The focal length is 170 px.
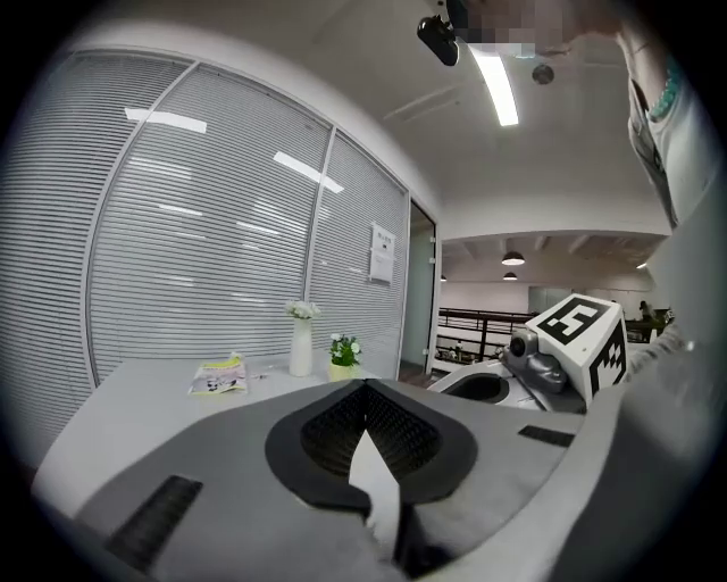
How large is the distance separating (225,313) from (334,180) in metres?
1.150

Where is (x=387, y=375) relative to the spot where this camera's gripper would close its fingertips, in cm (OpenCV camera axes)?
(23.3, 87.6, 165.0)

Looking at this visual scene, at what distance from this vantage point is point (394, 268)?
5.753 ft

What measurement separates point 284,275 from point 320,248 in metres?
0.311

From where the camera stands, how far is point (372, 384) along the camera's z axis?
100 millimetres

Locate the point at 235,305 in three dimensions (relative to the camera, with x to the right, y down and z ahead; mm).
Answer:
(-657, 71, 740)

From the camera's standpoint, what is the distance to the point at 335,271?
47.28 inches

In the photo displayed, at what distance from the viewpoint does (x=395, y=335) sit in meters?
1.823

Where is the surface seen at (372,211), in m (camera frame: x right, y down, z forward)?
(0.055, -0.723, 1.475)

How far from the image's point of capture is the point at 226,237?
691 mm

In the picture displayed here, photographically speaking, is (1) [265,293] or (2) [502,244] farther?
(2) [502,244]

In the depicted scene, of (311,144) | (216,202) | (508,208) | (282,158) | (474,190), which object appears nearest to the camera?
(216,202)

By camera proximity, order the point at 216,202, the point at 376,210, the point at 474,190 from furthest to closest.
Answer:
the point at 474,190
the point at 376,210
the point at 216,202

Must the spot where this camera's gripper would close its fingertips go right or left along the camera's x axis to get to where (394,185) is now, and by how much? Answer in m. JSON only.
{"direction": "right", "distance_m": 0.321}

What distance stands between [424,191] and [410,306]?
178.7 centimetres

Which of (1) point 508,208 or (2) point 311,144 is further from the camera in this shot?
(1) point 508,208

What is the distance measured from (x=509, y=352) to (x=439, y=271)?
9.063 ft

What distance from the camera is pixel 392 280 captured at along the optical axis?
5.644 ft

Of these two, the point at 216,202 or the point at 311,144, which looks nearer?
the point at 216,202

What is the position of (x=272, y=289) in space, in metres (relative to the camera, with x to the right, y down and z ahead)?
(-0.522, -0.011, 0.881)

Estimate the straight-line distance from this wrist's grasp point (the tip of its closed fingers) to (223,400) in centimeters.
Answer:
57.5

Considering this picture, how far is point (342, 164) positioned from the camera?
3.946 feet

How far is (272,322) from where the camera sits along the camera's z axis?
34.70 inches

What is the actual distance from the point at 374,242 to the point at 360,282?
15.00 inches

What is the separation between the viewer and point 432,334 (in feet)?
8.309

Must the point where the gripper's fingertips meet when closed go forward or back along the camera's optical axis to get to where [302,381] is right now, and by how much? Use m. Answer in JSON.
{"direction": "forward", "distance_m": 0.498}

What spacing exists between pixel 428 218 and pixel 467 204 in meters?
0.779
